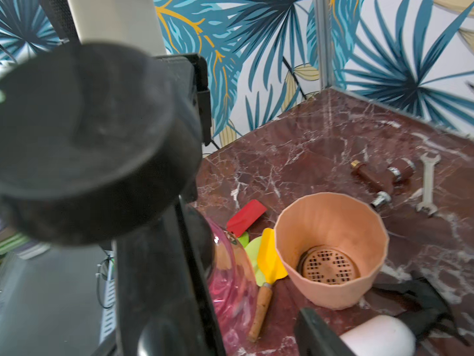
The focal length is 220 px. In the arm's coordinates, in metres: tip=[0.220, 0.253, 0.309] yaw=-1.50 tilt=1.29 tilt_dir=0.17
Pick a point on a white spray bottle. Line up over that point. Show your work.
White spray bottle: at (377, 343)
Going straight down, the gripper lands: below the image
Error right in the image: about 0.113 m
Error up in the image: about 0.043 m
Image right, in the arm's axes = (cos(yaw), sin(yaw)) = (cos(-1.50), sin(-1.50)) = (0.071, -0.997)
Image up, in the arm's axes = (-sin(yaw), cos(yaw)) = (0.997, 0.071)
Move = error right * image right + error up * image up = 0.113 * (0.071, -0.997) + 0.043 * (0.997, 0.071) = (0.051, -0.110) m
Target = tip + move = (0.220, 0.253) + (0.051, -0.110) = (0.271, 0.143) m
Distance to move = sqrt(0.051^2 + (-0.110)^2) = 0.121 m
Lined up before moving (within 0.02 m)? 0.121 >= 0.02, so no
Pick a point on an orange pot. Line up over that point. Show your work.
Orange pot: at (330, 252)
Going straight down, the gripper lands: below the image
Error right in the image: about 0.104 m
Error up in the image: about 0.176 m
Image right, in the arm's axes = (cos(yaw), sin(yaw)) = (cos(-1.50), sin(-1.50)) = (0.071, -0.997)
Image up, in the arm's axes = (-sin(yaw), cos(yaw)) = (0.997, 0.071)
Move = error right * image right + error up * image up = 0.104 * (0.071, -0.997) + 0.176 * (0.997, 0.071) = (0.183, -0.091) m
Target = tip + move = (0.220, 0.253) + (0.183, -0.091) = (0.403, 0.162) m
Distance to move = sqrt(0.183^2 + (-0.091)^2) = 0.204 m
Lined up before moving (within 0.02 m)? 0.204 >= 0.02, so no
